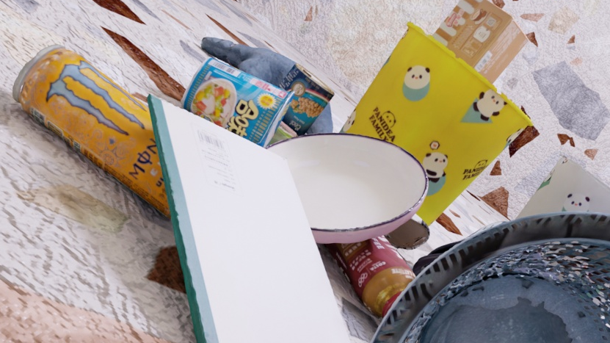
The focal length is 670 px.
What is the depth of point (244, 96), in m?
0.763
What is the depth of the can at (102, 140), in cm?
50.9
